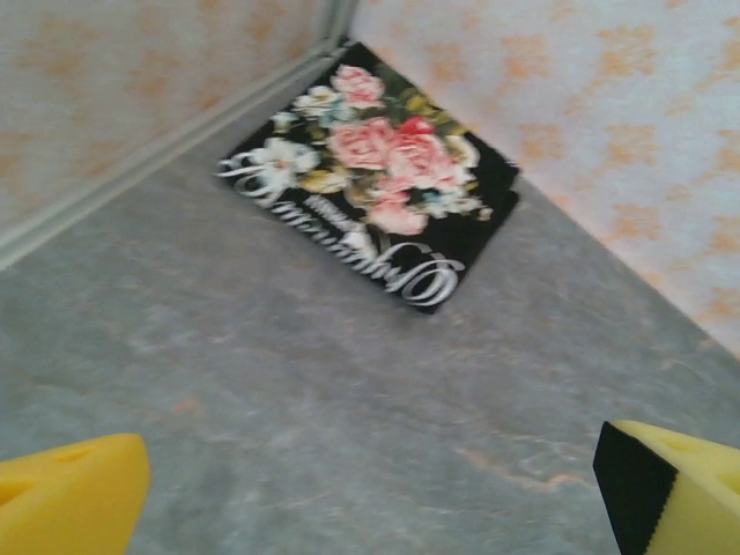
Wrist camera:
Of the point at (608,127) and the point at (502,538), the one farther from the camera is the point at (608,127).
When the point at (157,435) and the point at (703,372) are compared by camera distance, the farther is the point at (703,372).
From the lens, the point at (97,184) is about 39 centimeters away.
Measured from the camera, the point at (572,433) is 42 centimeters away.
The point at (538,158) lies at roughly 53 centimeters from the camera.
Straight-line distance, the point at (502,538) to the point at (703,372): 32 centimeters.
A straight line from the point at (538,158) to the point at (97,184) would be 46 centimeters long.
The actual distance between the point at (608,127) and the point at (157,435) is close to 50 centimeters.
